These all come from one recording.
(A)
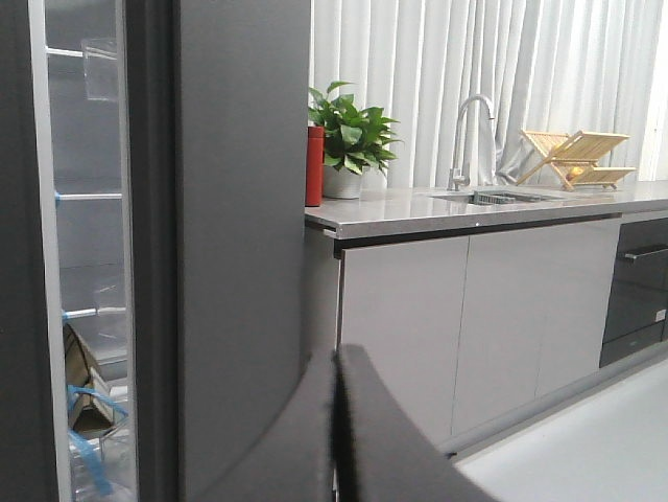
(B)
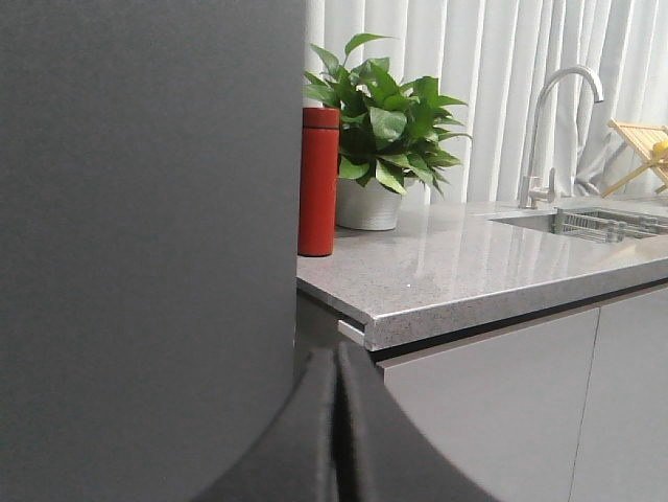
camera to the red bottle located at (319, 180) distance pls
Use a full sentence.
From where the picture was taken, the red bottle located at (319, 180) is about 804 mm away.
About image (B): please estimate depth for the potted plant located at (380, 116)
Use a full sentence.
The distance from the camera to the potted plant located at (380, 116) comes out to 961 mm.
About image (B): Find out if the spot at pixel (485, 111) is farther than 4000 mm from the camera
No.
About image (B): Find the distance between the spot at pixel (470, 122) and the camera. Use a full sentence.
Relative to the camera, the spot at pixel (470, 122) sits at a depth of 1559 mm.
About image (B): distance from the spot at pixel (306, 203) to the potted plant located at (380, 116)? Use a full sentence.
The spot at pixel (306, 203) and the potted plant located at (380, 116) are 260 mm apart.
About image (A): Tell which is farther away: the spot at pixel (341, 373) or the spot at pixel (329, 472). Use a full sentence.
Comparing the spot at pixel (329, 472) and the spot at pixel (341, 373), the more distant object is the spot at pixel (341, 373).
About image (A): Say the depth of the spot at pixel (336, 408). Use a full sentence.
Measured from the camera, the spot at pixel (336, 408) is 88 mm away.
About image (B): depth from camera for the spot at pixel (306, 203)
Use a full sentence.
The estimated depth of the spot at pixel (306, 203) from the camera is 816 mm.
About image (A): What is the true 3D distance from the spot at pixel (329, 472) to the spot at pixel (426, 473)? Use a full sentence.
The distance from the spot at pixel (329, 472) to the spot at pixel (426, 473) is 13 mm.
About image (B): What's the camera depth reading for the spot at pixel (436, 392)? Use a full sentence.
The scene depth at the spot at pixel (436, 392) is 666 mm.
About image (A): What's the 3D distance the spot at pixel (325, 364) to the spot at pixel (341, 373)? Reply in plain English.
Straight-line distance, the spot at pixel (325, 364) to the spot at pixel (341, 373): 7 mm.
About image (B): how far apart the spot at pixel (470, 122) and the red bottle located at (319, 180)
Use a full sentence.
From the spot at pixel (470, 122) to the red bottle located at (319, 180) it is 908 mm.
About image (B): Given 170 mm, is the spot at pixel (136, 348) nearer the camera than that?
No.
